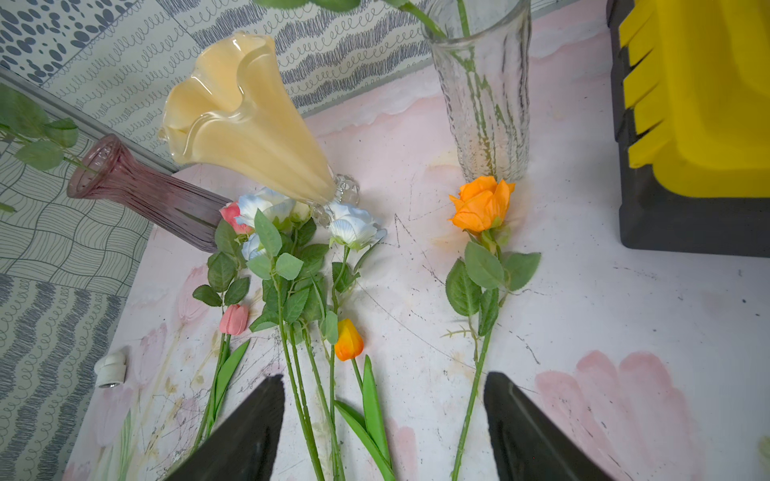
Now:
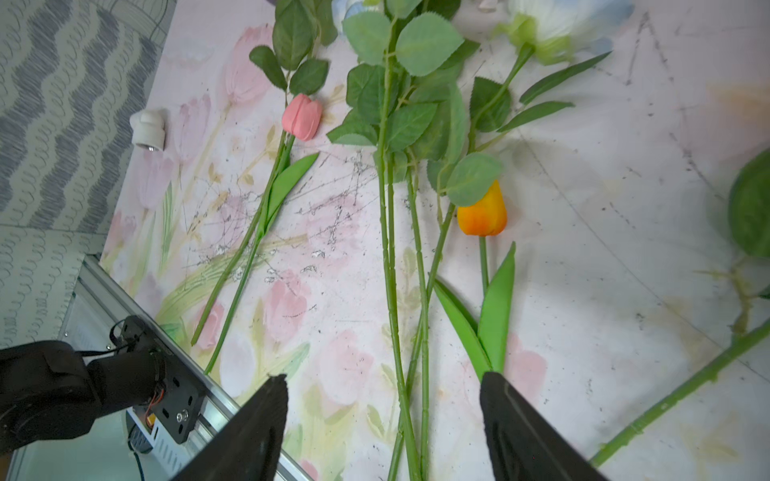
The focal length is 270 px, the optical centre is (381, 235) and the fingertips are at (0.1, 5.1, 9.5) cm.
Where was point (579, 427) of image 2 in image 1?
[443, 469]
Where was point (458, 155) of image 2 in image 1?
[325, 313]
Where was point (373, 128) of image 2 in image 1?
[277, 313]
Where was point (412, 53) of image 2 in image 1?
[284, 270]
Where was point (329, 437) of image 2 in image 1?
out of view
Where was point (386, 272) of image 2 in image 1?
[300, 412]
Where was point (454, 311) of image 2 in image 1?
[351, 420]
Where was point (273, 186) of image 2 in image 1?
[218, 378]
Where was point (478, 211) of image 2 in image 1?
[340, 344]
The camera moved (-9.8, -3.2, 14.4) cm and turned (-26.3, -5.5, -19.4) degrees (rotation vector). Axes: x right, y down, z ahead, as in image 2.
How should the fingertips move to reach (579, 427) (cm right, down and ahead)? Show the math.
In image 1: (443, 469)
Lens distortion: small
With the camera's turn undone = (443, 469) rotated by (26.3, 5.5, 19.4) degrees = (407, 317)
Shift in x = 407 - 579 = -172 px
Pixels from centre = 407 - 381 = 26 px
Depth = (focal length · move right - pixels from centre · move ahead) / shift = (270 · (-9.8) - 26 · 14.4) / (-172) = (-2646 - 374.4) / (-172) = -3020.4 / (-172) = 17.6 cm
Right of the camera ≈ 13.0 cm
Down from the camera ≈ 11.8 cm
Offset = (right, down, depth) - fingertips = (13.0, 11.8, 17.6) - (0.1, 5.1, 9.5) = (12.9, 6.7, 8.1) cm
Between the fingers? no
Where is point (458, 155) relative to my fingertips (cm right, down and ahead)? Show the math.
In image 1: (325, 313)
Lens distortion: small
With the camera's turn undone = (325, 313) rotated by (26.3, 5.5, 19.4) degrees = (351, 170)
Shift in x = 351 - 458 = -107 px
Pixels from centre = 351 - 381 = -30 px
Depth = (focal length · move right - pixels from centre · move ahead) / shift = (270 · (-9.8) - (-30) · 14.4) / (-107) = (-2646 - (-432)) / (-107) = -2214 / (-107) = 20.7 cm
Right of the camera ≈ 5.9 cm
Down from the camera ≈ -5.7 cm
Offset = (right, down, depth) - fingertips = (5.9, -5.7, 20.7) - (0.1, 5.1, 9.5) = (5.8, -10.8, 11.2) cm
Between the fingers? no
